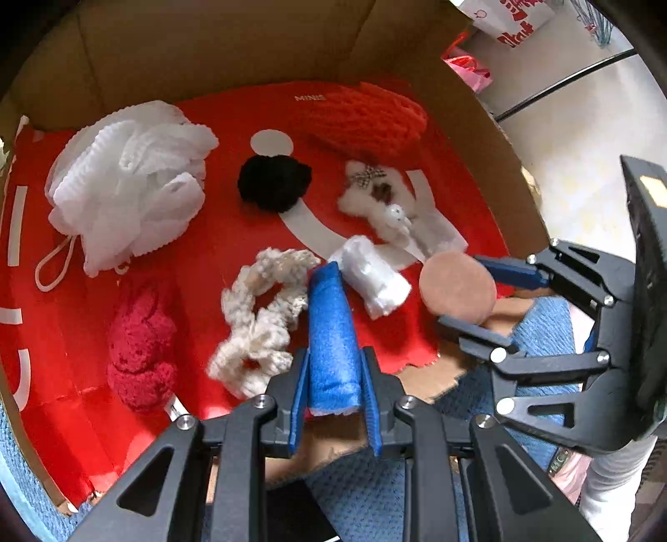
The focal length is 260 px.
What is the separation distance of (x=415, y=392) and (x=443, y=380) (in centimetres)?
1.8

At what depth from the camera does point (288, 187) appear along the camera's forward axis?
0.427 feet

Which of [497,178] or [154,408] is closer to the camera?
[154,408]

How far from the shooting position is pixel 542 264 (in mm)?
124

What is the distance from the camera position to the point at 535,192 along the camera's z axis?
0.65 m

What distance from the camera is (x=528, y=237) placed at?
0.16 m

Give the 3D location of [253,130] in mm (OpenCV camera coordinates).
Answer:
(-60, -119, 158)

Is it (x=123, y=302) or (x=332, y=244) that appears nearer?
(x=123, y=302)

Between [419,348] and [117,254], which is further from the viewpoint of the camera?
[419,348]

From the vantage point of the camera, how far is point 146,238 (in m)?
0.10

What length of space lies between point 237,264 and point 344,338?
7.5 cm

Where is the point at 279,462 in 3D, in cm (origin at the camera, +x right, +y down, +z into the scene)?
(-2.5, 7.9, 9.6)

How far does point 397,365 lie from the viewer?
0.15 meters

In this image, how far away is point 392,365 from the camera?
15.3 centimetres

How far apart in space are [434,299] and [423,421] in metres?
0.09

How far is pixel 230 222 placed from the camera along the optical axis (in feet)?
0.46

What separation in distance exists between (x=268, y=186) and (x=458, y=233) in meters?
0.14

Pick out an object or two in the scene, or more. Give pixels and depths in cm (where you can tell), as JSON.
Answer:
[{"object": "cardboard box", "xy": [209, 50]}, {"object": "black scrunchie", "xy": [273, 184], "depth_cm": 12.6}, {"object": "cream scrunchie", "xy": [263, 325], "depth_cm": 11.5}, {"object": "white mesh pouf", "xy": [129, 184]}, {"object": "orange mesh pouf", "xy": [371, 117]}, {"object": "folded blue cloth", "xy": [332, 334], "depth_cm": 11.1}]
